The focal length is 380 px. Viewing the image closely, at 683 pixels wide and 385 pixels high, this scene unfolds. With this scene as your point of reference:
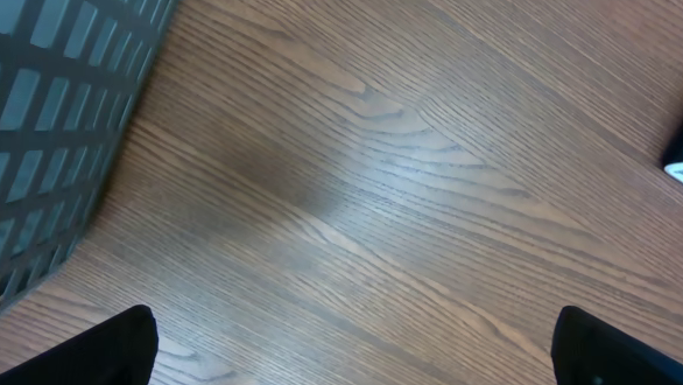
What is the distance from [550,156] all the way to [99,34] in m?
0.36

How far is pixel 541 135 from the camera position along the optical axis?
1.147 ft

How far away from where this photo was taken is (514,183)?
0.35 meters

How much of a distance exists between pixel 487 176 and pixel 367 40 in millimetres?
164

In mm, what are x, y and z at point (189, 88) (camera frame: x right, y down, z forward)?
(-125, -86, 314)

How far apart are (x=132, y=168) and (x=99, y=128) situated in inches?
2.98

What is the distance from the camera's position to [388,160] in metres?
0.34

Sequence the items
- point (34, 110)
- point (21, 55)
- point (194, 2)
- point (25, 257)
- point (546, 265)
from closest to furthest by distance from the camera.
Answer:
point (21, 55), point (34, 110), point (25, 257), point (194, 2), point (546, 265)

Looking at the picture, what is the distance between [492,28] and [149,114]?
304mm

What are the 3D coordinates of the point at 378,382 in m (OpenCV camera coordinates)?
(0.036, 0.183, 0.363)

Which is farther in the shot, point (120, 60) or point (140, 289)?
point (140, 289)

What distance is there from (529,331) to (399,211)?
18.5 cm

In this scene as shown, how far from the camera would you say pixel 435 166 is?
34.2 cm

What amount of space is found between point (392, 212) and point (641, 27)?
0.956 feet

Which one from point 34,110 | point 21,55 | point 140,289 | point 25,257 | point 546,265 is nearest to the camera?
point 21,55

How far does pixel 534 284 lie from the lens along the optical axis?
368mm

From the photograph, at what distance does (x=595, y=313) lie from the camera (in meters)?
0.38

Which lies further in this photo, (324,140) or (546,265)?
(546,265)

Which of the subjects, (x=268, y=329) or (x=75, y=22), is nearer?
(x=75, y=22)

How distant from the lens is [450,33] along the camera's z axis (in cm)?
33.0

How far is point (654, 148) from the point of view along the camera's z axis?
0.36 m

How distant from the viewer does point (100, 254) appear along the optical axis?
0.32 m

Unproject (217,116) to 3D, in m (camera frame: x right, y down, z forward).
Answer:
(-0.104, -0.064, 0.318)
